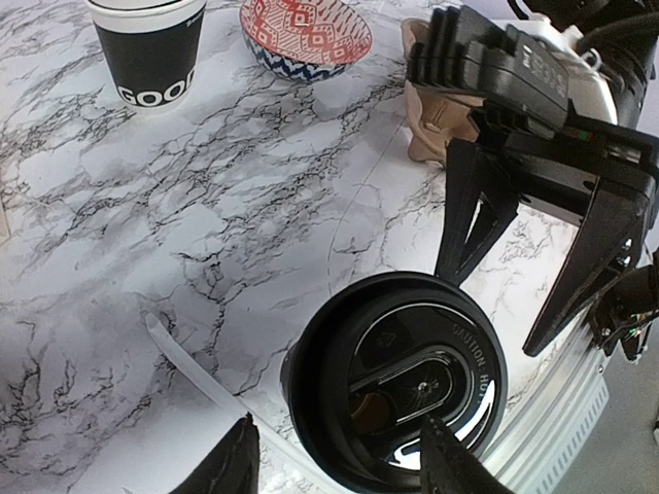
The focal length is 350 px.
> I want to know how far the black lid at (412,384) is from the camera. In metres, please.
The depth is 0.111 m.
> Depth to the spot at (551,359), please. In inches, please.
About 11.8 in from the camera.
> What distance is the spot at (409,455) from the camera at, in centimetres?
It's 10.1 cm away.
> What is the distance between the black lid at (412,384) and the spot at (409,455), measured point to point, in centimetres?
I get 2.5 cm.
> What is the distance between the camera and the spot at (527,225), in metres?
Close to 0.341 m.
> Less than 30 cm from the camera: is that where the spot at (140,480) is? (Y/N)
Y
